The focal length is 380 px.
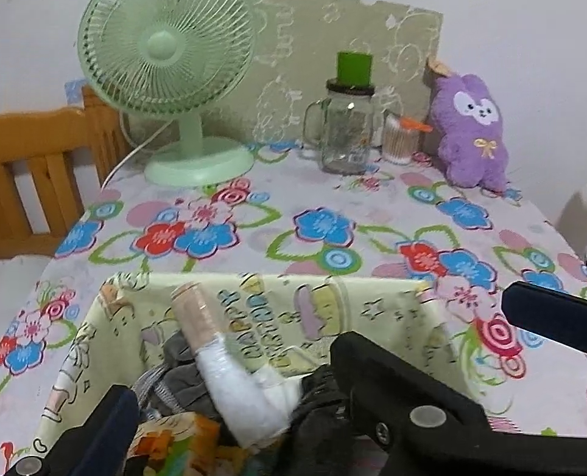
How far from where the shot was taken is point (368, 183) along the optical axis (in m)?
0.552

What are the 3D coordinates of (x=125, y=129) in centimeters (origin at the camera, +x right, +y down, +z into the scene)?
(-30.6, -21.1, 63.1)

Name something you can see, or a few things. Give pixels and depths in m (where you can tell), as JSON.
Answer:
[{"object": "purple plush toy", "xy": [474, 132], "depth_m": 0.556}, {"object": "glass jar", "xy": [346, 126]}, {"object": "fabric basket", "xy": [386, 299], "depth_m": 0.216}, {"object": "white rolled cloth", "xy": [246, 393], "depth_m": 0.166}]

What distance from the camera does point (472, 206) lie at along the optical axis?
52.4 centimetres

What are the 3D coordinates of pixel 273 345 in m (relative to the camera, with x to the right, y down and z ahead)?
(-0.013, 0.068, 0.230)

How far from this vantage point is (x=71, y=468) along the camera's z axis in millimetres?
61

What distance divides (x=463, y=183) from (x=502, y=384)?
0.387 m

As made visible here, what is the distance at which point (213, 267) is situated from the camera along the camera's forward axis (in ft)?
1.221

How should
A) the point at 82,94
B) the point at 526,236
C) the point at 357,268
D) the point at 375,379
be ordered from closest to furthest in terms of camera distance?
1. the point at 375,379
2. the point at 357,268
3. the point at 526,236
4. the point at 82,94

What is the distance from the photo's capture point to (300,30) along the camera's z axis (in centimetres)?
57.5

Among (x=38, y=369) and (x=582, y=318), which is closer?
(x=582, y=318)

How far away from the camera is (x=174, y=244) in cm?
40.3

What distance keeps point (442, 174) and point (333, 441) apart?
0.563 meters

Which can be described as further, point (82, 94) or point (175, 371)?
point (82, 94)

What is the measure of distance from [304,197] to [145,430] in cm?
37.9

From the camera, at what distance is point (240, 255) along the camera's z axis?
392mm

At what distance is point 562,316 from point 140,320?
22.8cm

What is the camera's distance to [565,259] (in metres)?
0.430
